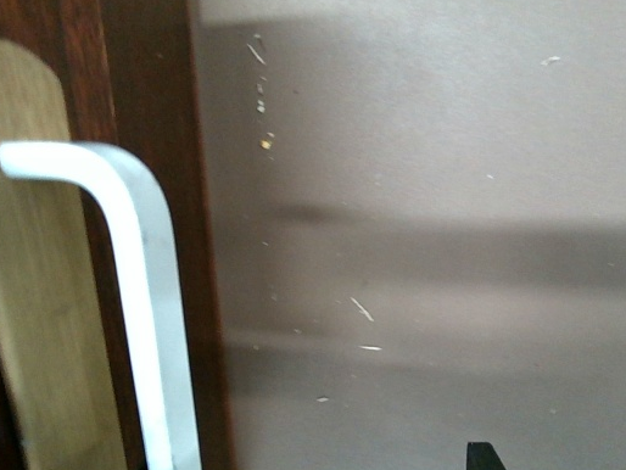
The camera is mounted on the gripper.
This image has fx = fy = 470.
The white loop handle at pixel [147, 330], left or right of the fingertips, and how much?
left by 4.0 cm

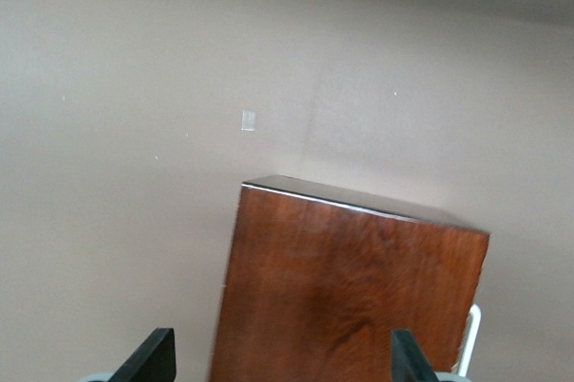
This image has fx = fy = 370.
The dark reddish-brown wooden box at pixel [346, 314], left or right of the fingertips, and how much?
right by 5.2 cm

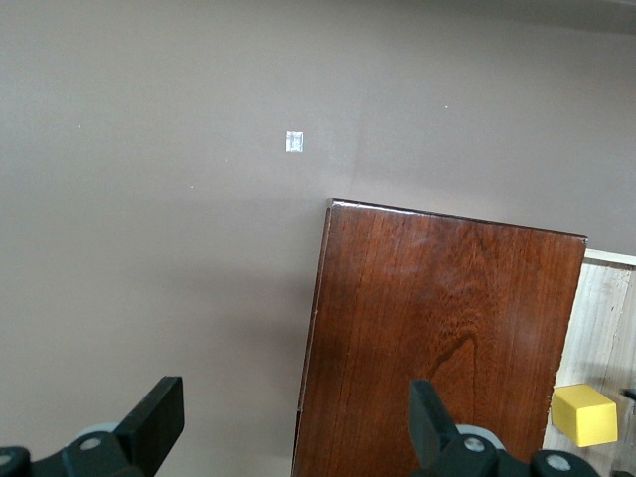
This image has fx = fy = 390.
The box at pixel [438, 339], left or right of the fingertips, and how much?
right by 12.8 cm

